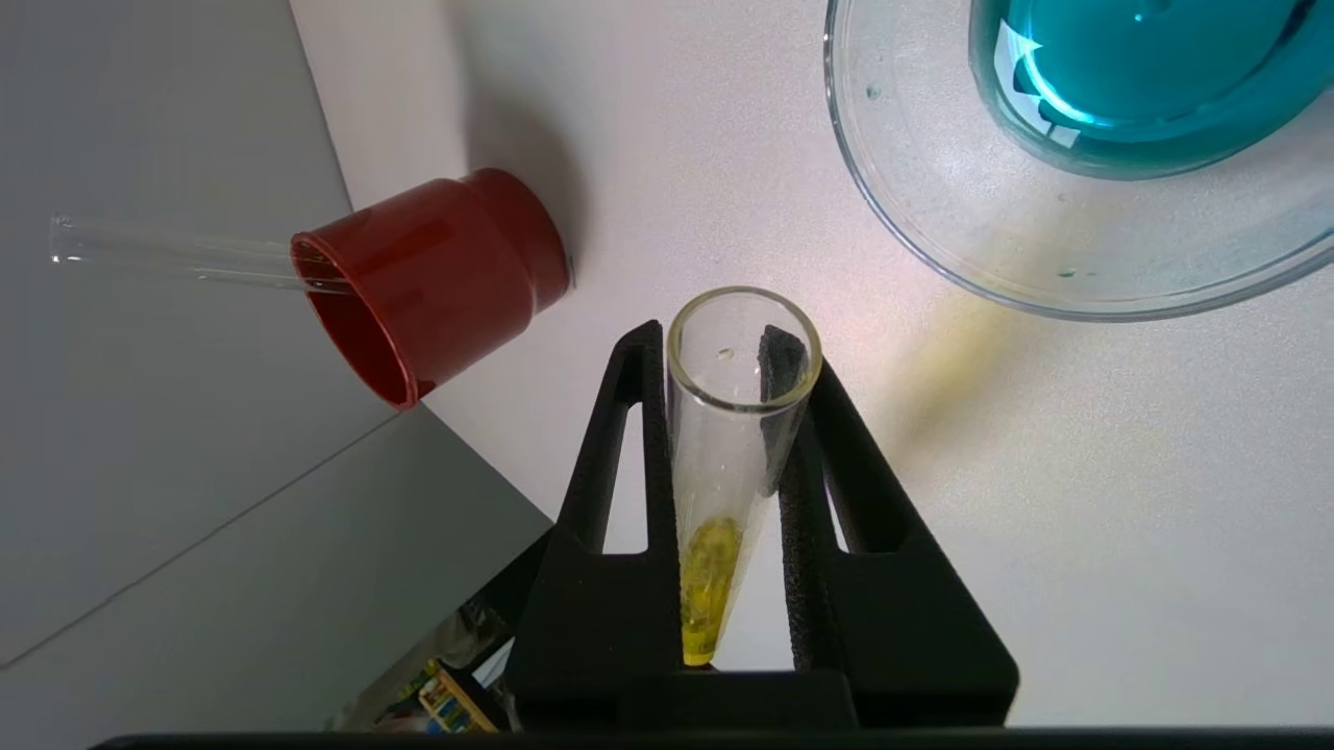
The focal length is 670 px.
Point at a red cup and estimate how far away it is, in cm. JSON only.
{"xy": [446, 256], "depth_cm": 26.5}
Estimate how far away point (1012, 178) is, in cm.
14.7
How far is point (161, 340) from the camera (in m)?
0.41
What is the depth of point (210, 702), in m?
0.61
